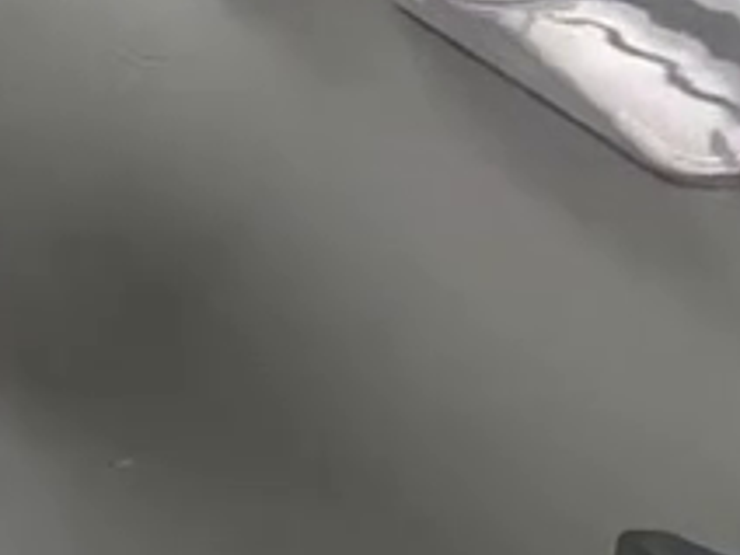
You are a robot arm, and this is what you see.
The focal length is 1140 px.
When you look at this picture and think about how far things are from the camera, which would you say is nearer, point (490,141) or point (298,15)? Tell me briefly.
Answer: Should be point (490,141).
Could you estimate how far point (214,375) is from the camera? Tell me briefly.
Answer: Looks like 0.322 m.
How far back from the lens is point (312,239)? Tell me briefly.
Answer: Maybe 0.321 m.
